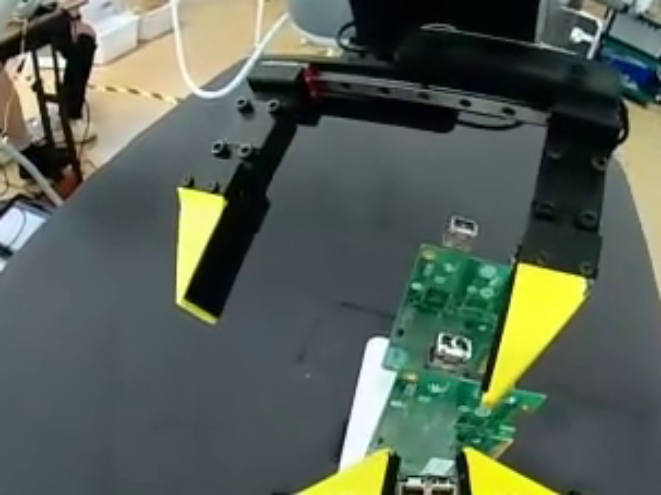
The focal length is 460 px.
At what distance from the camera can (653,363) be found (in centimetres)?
35.5

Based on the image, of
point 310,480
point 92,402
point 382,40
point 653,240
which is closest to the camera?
point 382,40

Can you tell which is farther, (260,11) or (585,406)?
(260,11)

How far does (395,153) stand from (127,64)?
271.0cm

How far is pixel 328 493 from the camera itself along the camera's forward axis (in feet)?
0.28

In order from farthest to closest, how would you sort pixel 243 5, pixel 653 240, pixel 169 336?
1. pixel 243 5
2. pixel 653 240
3. pixel 169 336

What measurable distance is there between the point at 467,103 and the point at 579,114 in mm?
40

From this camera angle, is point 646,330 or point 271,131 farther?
point 646,330

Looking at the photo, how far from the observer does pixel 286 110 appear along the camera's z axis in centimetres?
16.2

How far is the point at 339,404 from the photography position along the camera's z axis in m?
0.32

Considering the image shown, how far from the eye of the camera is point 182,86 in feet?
7.77

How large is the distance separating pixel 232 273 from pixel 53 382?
0.27m

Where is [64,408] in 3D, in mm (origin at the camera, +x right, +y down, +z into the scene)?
(-215, 115, 301)

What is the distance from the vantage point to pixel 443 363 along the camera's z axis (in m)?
0.17

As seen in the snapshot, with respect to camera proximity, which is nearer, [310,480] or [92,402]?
[310,480]

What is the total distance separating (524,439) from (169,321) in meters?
0.30

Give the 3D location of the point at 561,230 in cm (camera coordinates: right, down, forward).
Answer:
(5.8, -0.5, 10.7)

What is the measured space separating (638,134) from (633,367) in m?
2.83

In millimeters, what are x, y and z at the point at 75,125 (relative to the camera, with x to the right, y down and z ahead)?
(-1271, -598, 1944)

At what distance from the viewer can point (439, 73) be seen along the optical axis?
0.14m

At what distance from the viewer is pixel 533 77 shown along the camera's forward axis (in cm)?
12.7

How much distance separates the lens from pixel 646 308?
1.341ft

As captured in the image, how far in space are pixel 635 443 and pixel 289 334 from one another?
0.30 m
